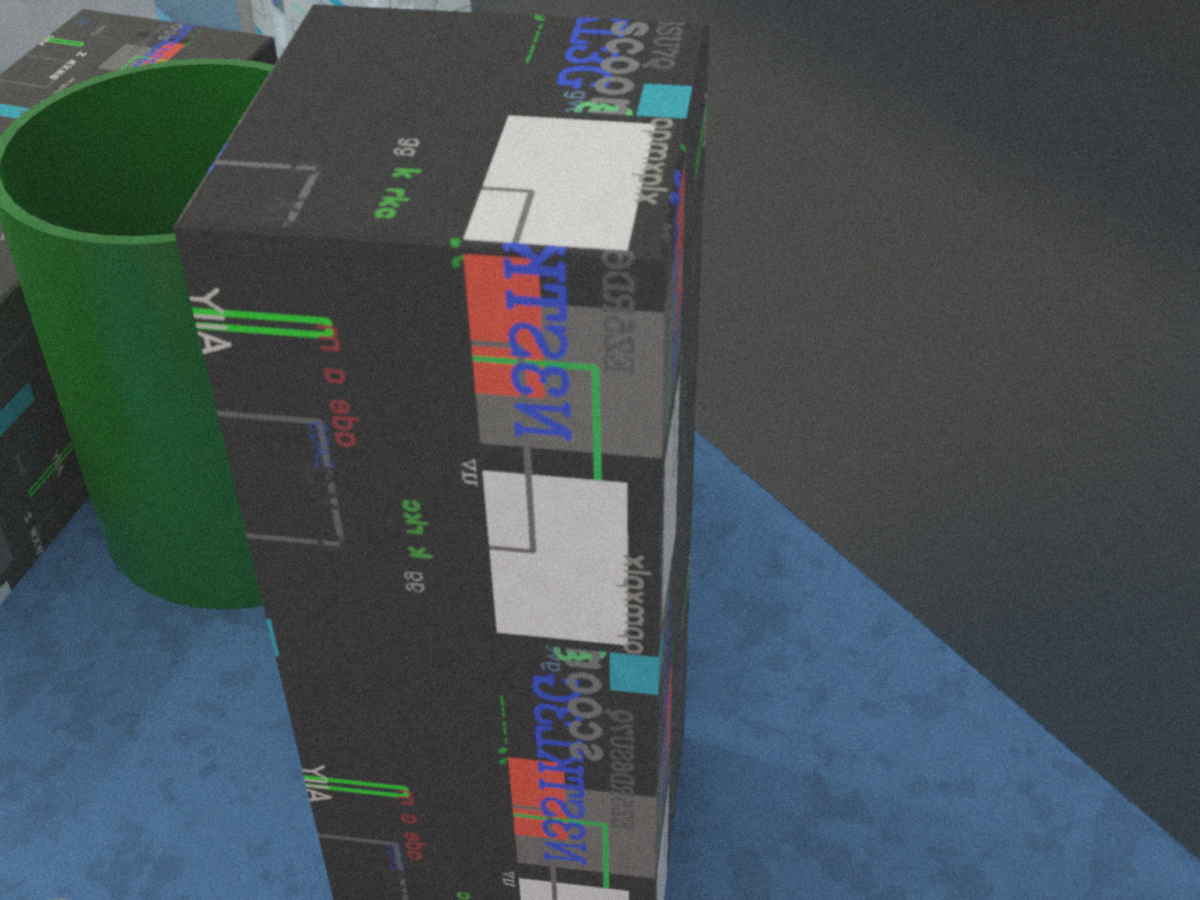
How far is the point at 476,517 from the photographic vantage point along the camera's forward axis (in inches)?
9.17

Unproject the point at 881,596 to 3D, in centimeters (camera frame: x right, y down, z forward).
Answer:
(7.4, 3.8, 40.1)

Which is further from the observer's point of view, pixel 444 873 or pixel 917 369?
pixel 917 369

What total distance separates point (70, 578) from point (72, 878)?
9.5cm

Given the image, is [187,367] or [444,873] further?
[187,367]

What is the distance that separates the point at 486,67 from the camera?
0.770 feet

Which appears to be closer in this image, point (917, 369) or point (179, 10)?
point (917, 369)

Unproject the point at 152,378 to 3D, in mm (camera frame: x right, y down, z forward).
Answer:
(-102, -16, 349)

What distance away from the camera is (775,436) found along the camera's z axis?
2.045 feet

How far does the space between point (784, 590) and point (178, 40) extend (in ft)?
0.842

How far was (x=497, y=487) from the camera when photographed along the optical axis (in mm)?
228

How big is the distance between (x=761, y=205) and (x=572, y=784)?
33.5 cm

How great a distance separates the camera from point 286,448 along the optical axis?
0.229 meters

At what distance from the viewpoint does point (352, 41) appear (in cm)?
24.2

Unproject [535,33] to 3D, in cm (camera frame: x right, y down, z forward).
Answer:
(-1.0, -6.6, 24.3)

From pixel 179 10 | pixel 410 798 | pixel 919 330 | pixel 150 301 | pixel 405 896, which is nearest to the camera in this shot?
pixel 410 798

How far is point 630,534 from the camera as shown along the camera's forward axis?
9.08 inches

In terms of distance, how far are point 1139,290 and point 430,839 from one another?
0.260 metres

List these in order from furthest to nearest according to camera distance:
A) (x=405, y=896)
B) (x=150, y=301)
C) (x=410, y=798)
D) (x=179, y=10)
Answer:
1. (x=179, y=10)
2. (x=150, y=301)
3. (x=405, y=896)
4. (x=410, y=798)

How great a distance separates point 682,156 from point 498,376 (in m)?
0.040

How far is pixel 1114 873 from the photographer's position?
33.8 centimetres

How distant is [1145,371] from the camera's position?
17.42 inches
